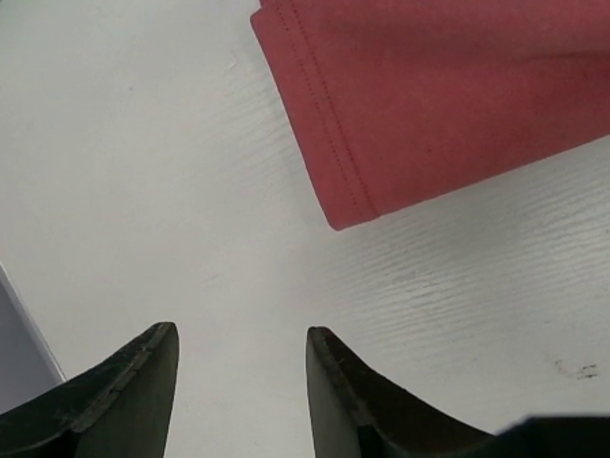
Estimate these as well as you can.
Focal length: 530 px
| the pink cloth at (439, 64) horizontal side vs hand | right |
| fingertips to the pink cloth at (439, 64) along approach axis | 4.5 inches |
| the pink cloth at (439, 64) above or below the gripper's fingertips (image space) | above |
